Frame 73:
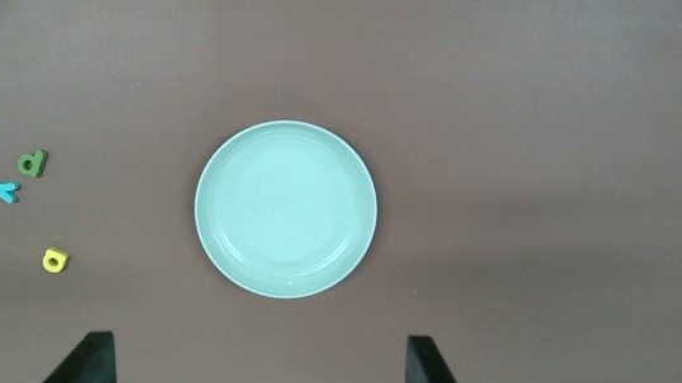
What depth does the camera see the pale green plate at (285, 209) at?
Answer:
About 56.0 centimetres
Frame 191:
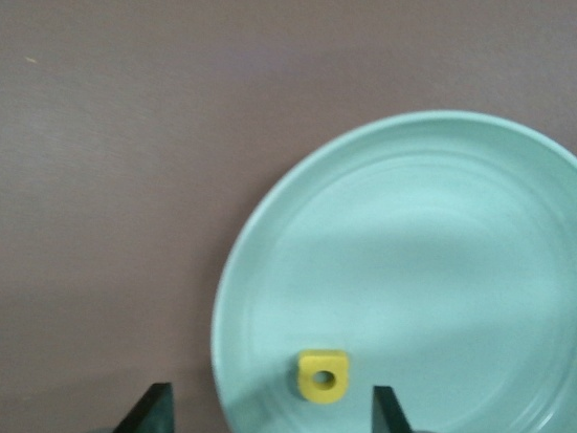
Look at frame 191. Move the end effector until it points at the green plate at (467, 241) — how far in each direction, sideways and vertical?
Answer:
Right by 9.1 centimetres, up by 6.1 centimetres
